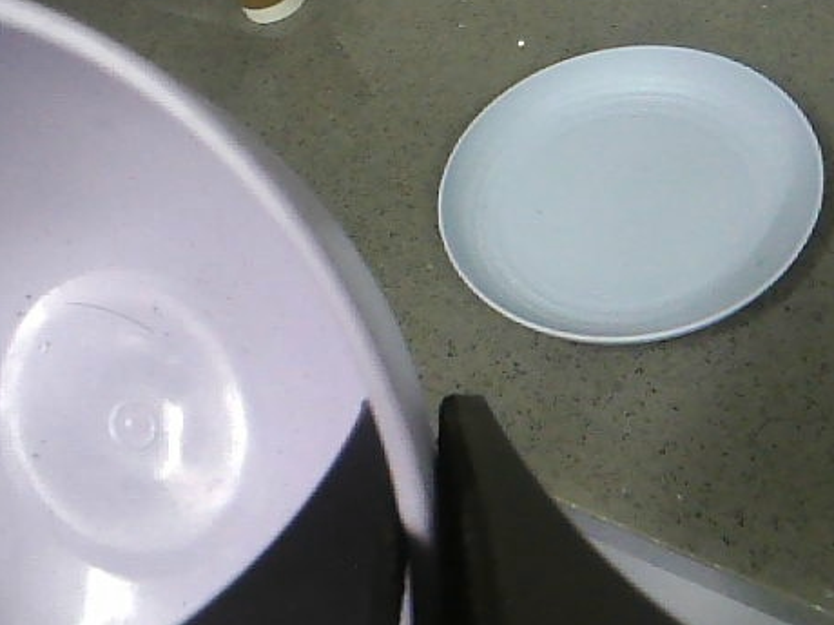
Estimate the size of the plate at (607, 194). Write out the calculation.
Physical span ≈ 21.9 cm
Edges: (439, 194), (822, 194)
Apparent span = 822 − 439 = 383 px
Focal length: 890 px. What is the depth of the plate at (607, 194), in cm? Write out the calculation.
Distance = focal length × physical span ÷ apparent span = 890 × 21.9 ÷ 383 = 50.9 cm
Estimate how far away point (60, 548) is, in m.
0.159
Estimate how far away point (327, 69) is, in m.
0.712
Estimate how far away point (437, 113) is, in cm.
64.8
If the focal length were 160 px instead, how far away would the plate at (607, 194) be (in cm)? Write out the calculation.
Distance = focal length × physical span ÷ apparent span = 160 × 21.9 ÷ 383 = 9.1 cm
